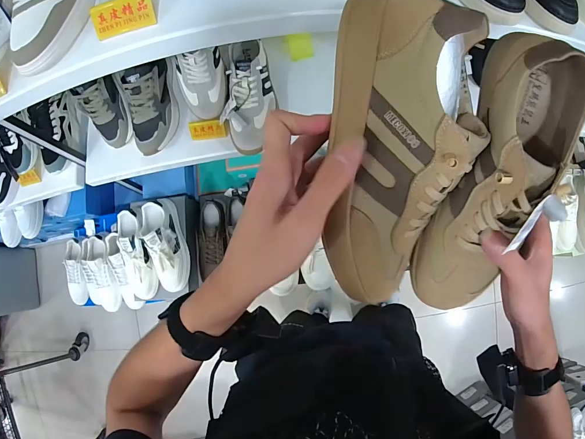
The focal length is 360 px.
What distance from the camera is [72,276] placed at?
3.801ft

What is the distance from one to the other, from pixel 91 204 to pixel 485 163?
1.214m

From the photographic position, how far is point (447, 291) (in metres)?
0.295

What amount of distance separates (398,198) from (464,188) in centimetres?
5.8

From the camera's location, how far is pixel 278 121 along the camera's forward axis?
0.246 metres

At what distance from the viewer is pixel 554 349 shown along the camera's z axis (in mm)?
275

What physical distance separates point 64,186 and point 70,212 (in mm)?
389

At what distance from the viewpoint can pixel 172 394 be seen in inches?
12.52

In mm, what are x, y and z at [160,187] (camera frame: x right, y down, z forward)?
(-417, -109, 1073)

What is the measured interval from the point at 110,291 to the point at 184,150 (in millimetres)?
646

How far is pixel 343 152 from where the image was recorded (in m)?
0.225

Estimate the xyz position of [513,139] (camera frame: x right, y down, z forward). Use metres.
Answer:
(0.150, -0.059, 0.207)

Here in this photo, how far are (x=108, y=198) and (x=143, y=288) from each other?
0.512 metres

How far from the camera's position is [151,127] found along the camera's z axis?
0.683 meters

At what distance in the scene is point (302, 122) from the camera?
0.250 meters

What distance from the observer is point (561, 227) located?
94.3cm

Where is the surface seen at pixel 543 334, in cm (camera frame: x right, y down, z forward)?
(24.6, 10.7, 27.2)

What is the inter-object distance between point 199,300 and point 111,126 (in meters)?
0.601
